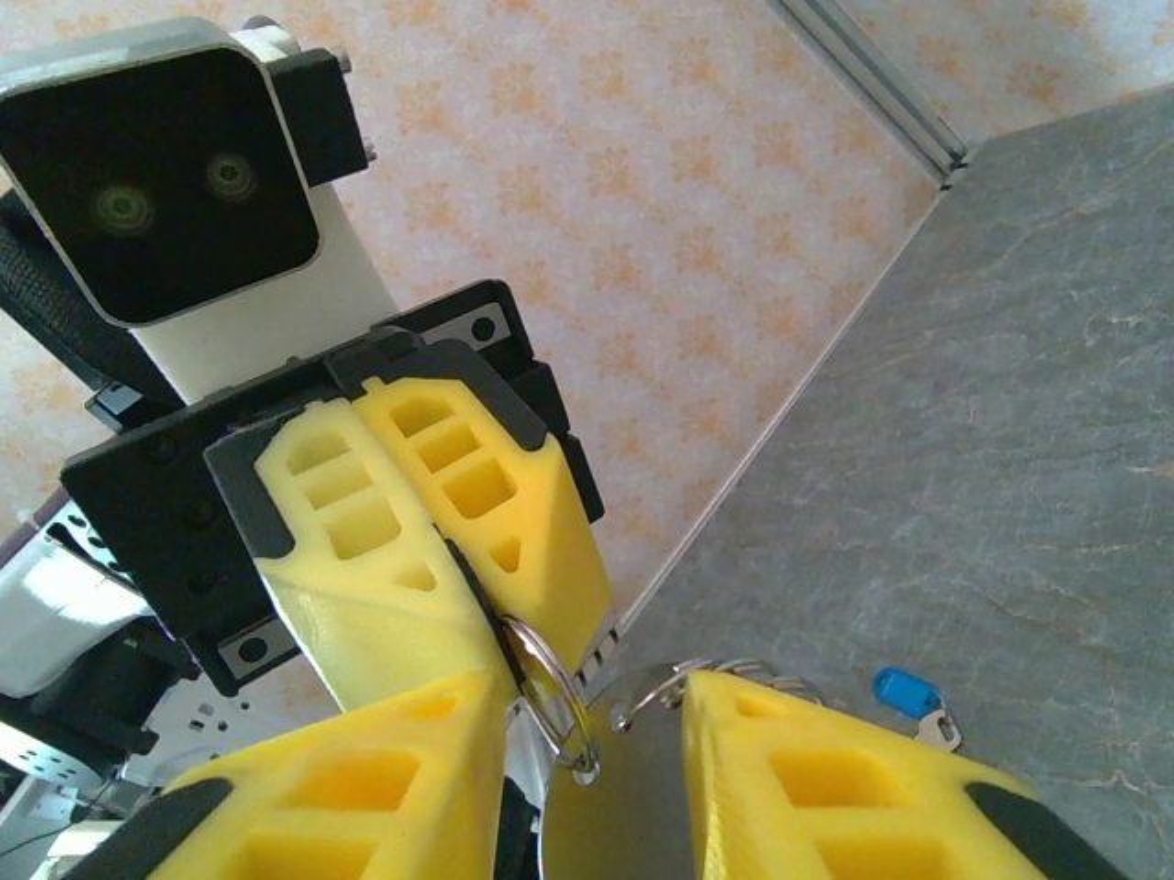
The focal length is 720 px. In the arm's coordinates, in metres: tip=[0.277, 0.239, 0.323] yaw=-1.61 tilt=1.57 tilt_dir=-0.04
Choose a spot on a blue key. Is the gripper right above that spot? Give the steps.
Blue key: pixel (899, 688)
Spot straight below the gripper: (597, 703)
Gap right in the picture ≈ -0.074 m (as if seen from straight overhead; perspective puts the point's pixel right of the landing spot)
Gap up in the picture ≈ 0.247 m
Picture right, in the arm's axes = (cos(yaw), sin(yaw)) = (cos(-1.61), sin(-1.61)) = (-0.039, -0.999)
Picture up, in the arm's axes = (-sin(yaw), cos(yaw)) = (0.999, -0.039)
Move = gap right × picture right + gap up × picture up = -0.074 × (-0.039, -0.999) + 0.247 × (0.999, -0.039) = (0.250, 0.064) m
New position = tip + move = (0.277, 0.239) + (0.250, 0.064) = (0.527, 0.303) m
Distance to move = √(0.250² + 0.064²) = 0.258 m
Lined up (within 0.02 m)? 0.258 ≥ 0.02, so no
